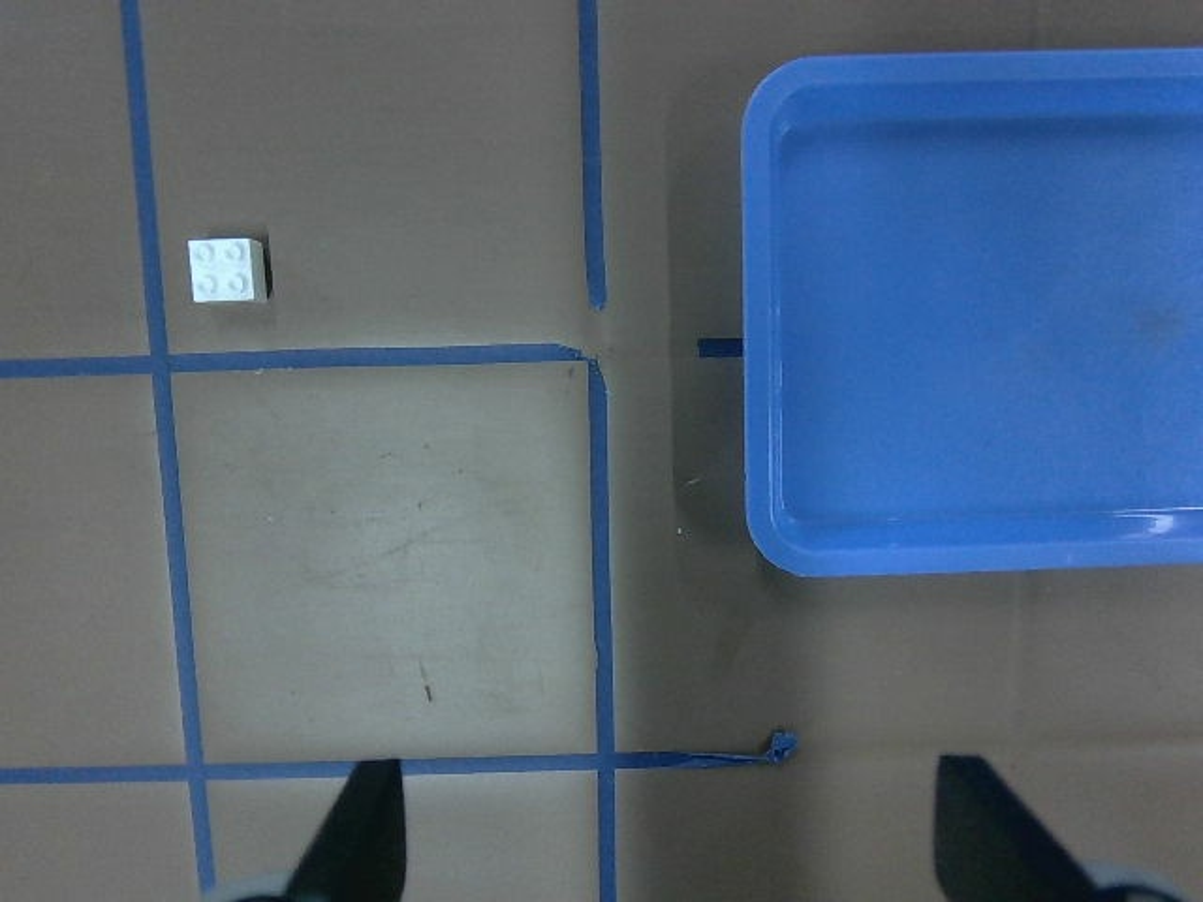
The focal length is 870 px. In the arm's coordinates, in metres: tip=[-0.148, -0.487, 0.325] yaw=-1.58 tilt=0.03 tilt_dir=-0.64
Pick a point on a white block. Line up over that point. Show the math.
White block: at (228, 264)
Spot straight below the gripper: (623, 503)
Error right in the picture ≈ -0.205 m
Error up in the picture ≈ 0.135 m
Picture right, in the arm's axes = (cos(yaw), sin(yaw)) = (cos(-1.58), sin(-1.58)) = (-0.009, -1.000)
Picture up, in the arm's axes = (-sin(yaw), cos(yaw)) = (1.000, -0.009)
Move = error right × picture right + error up × picture up = -0.205 × (-0.009, -1.000) + 0.135 × (1.000, -0.009) = (0.137, 0.204) m
New position = tip + move = (-0.148, -0.487) + (0.137, 0.204) = (-0.011, -0.283) m
Length of the move = √(0.137² + 0.204²) = 0.246 m
Lined up before the move (within 0.02 m)? 0.246 ≥ 0.02, so no
